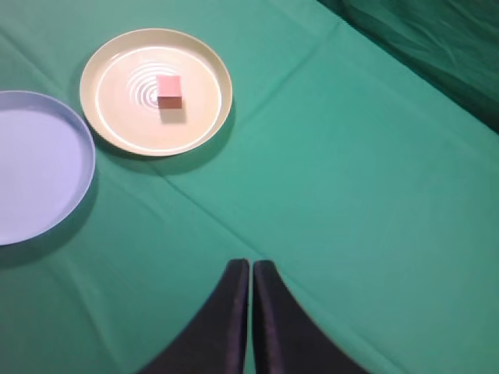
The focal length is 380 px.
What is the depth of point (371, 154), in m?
0.511
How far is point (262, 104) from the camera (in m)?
0.522
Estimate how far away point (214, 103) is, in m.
0.503
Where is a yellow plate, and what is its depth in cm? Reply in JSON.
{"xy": [118, 99], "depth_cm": 48.9}
